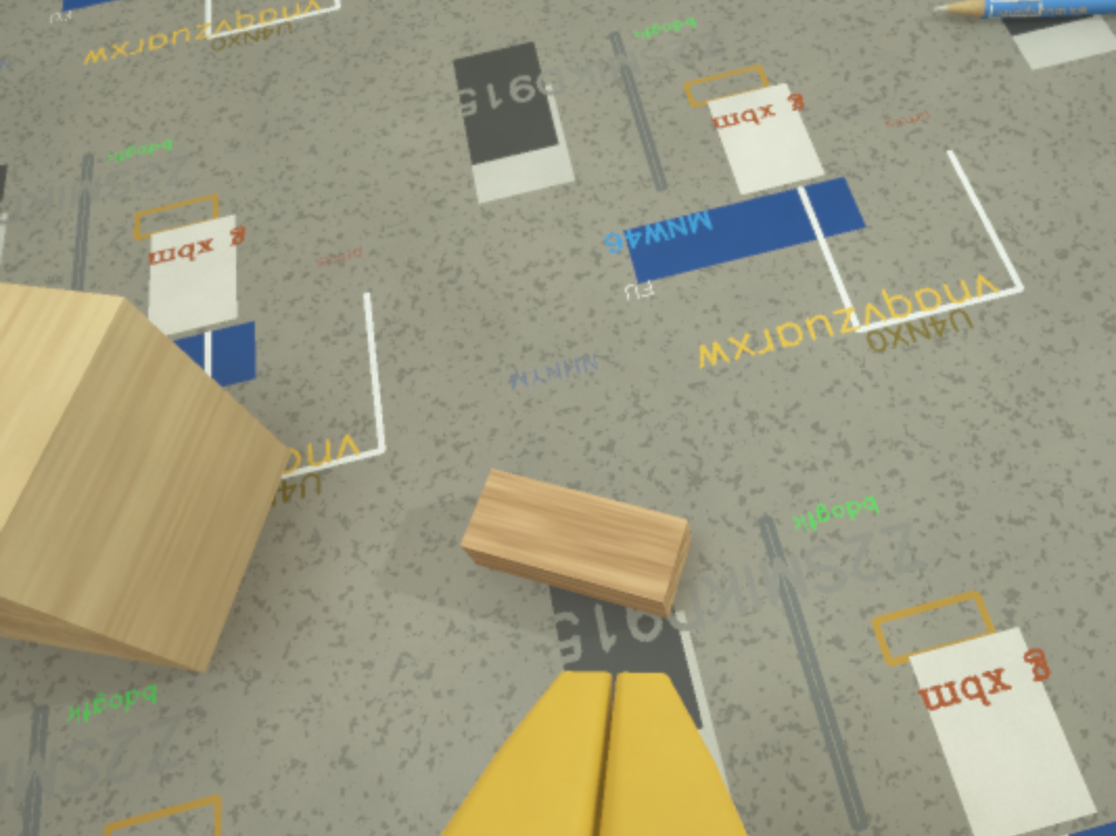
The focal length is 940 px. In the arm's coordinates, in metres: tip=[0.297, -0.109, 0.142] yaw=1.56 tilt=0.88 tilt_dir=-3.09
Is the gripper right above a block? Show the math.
Block: pixel (579, 542)
Where the gripper would land, going straight down: (667, 770)
Gap right in the picture ≈ -0.019 m
Gap up in the picture ≈ 0.046 m
Picture right, in the arm's axes = (cos(yaw), sin(yaw)) = (cos(1.56), sin(1.56)) = (0.011, 1.000)
Picture up, in the arm's axes = (-sin(yaw), cos(yaw)) = (-1.000, 0.011)
Move = gap right × picture right + gap up × picture up = -0.019 × (0.011, 1.000) + 0.046 × (-1.000, 0.011) = (-0.046, -0.018) m
Goal = tip + move = (0.297, -0.109) + (-0.046, -0.018) = (0.251, -0.127) m
Distance to move = √((-0.046)² + (-0.018)²) = 0.049 m
Lined up (within 0.02 m)? 0.049 ≥ 0.02, so no
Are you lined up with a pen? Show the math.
Pen: pixel (1091, 3)
Where the gripper would land, going straight down: (667, 770)
Gap right in the picture ≈ 0.129 m
Gap up in the picture ≈ 0.221 m
Picture right, in the arm's axes = (cos(yaw), sin(yaw)) = (cos(1.56), sin(1.56)) = (0.011, 1.000)
Picture up, in the arm's axes = (-sin(yaw), cos(yaw)) = (-1.000, 0.011)
Move = gap right × picture right + gap up × picture up = 0.129 × (0.011, 1.000) + 0.221 × (-1.000, 0.011) = (-0.220, 0.131) m
Goal = tip + move = (0.297, -0.109) + (-0.220, 0.131) = (0.077, 0.022) m
Distance to move = √((-0.220)² + 0.131²) = 0.256 m
Lined up (within 0.02 m)? 0.256 ≥ 0.02, so no
